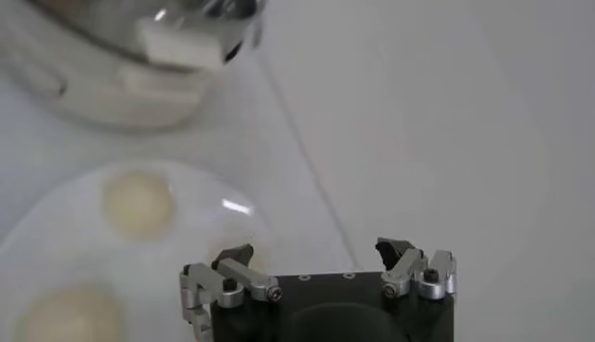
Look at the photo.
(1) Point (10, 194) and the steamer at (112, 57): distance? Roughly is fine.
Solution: ~18 cm
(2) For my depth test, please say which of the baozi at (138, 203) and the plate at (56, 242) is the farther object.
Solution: the baozi
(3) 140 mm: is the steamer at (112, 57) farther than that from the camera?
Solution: yes
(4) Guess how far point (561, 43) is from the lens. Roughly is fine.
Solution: ~34 cm
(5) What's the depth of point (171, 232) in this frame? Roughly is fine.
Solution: ~41 cm
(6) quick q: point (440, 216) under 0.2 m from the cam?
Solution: no
